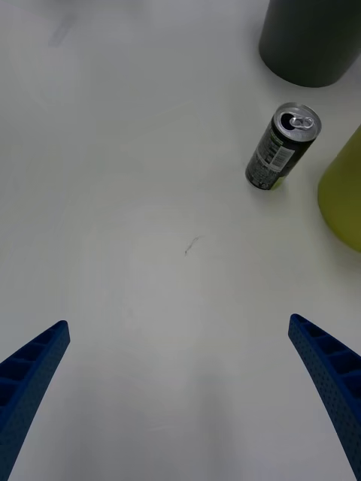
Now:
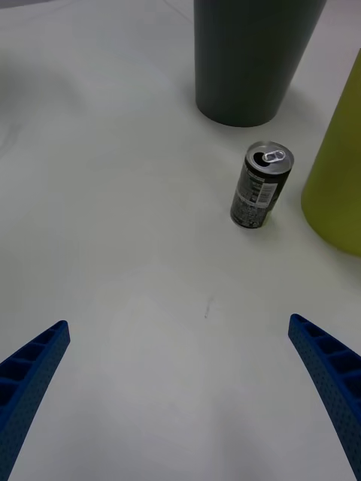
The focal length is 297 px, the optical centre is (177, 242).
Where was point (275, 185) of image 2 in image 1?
[292, 152]
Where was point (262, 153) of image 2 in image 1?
[291, 115]
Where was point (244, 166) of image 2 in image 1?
[270, 124]
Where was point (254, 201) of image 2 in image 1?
[268, 161]
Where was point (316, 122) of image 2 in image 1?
out of view
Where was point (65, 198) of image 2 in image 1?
[97, 105]
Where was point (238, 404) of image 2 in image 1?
[183, 330]
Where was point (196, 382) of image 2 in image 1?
[155, 301]
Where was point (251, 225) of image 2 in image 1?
[260, 186]
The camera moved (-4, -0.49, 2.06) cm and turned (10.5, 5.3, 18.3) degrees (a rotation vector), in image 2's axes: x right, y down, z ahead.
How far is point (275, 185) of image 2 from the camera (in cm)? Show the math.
Same point in image 1: (292, 152)
Lens distortion: small
With the camera's turn undone = (292, 152) rotated by (-10.5, -5.3, -18.3) degrees = (234, 185)
Parallax in x = 234 − 275 = -41 px
Pixels from centre = 234 − 177 = 57 px
Depth = (focal length × move right − pixels from centre × move ahead) ÷ parallax = (297 × (-4) − 57 × 2.06) ÷ (-41) = (-1188 − 117.42) ÷ (-41) = -1305.42 ÷ (-41) = 31.8 cm
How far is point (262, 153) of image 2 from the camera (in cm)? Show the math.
Same point in image 1: (291, 115)
Lens distortion: small
With the camera's turn undone = (291, 115) rotated by (-10.5, -5.3, -18.3) degrees = (222, 155)
Parallax in x = 222 − 262 = -40 px
Pixels from centre = 222 − 177 = 45 px
Depth = (focal length × move right − pixels from centre × move ahead) ÷ parallax = (297 × (-4) − 45 × 2.06) ÷ (-40) = (-1188 − 92.7) ÷ (-40) = -1280.7 ÷ (-40) = 32.0 cm
